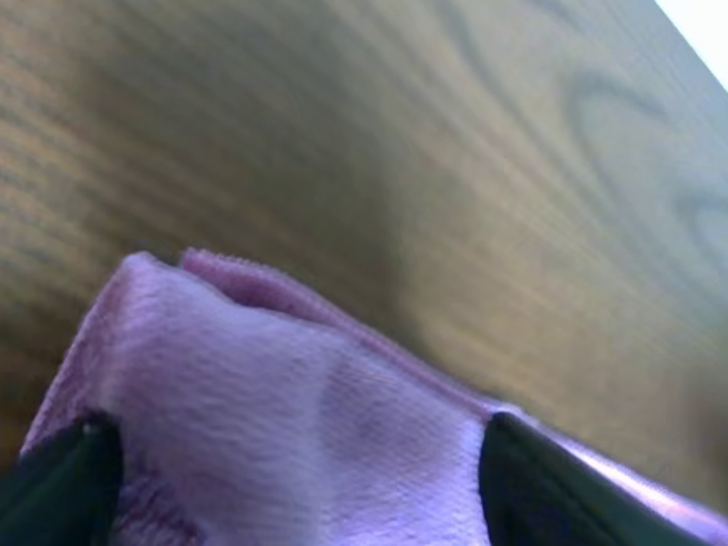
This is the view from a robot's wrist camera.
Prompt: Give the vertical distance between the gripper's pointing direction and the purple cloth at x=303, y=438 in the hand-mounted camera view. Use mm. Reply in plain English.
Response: Jog 17 millimetres down.

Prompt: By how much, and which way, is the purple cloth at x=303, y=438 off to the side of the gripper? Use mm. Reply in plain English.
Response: My estimate is 3 millimetres to the right.

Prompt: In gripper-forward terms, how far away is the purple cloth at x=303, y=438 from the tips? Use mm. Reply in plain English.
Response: The purple cloth at x=303, y=438 is 17 millimetres ahead.

